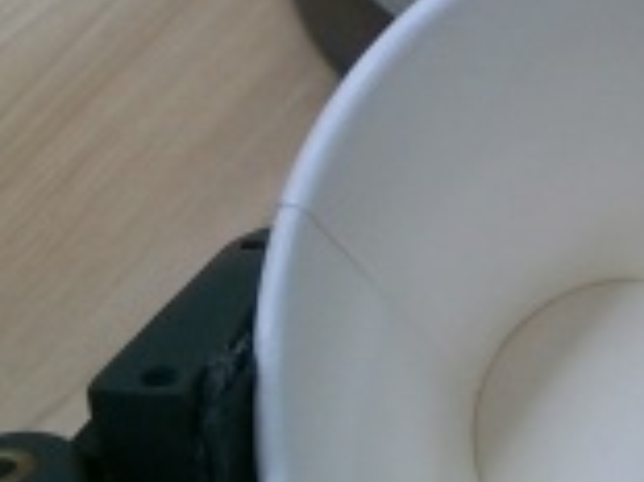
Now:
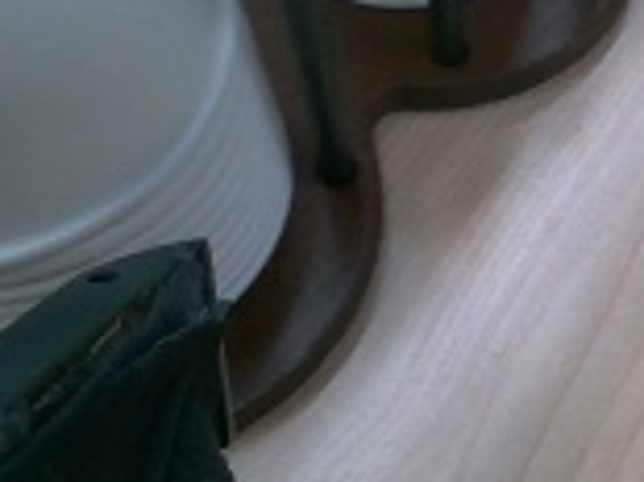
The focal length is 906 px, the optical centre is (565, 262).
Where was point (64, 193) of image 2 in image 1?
out of view
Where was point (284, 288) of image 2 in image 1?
out of view
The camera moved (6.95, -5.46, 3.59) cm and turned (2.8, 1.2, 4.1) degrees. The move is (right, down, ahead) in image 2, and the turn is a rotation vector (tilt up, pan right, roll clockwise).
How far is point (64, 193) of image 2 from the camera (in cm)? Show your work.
In image 1: out of view, so can't triangulate
Estimated depth ≈ 12.0 cm
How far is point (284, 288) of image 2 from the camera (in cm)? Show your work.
In image 1: out of view, so can't triangulate
Estimated depth ≈ 17.5 cm
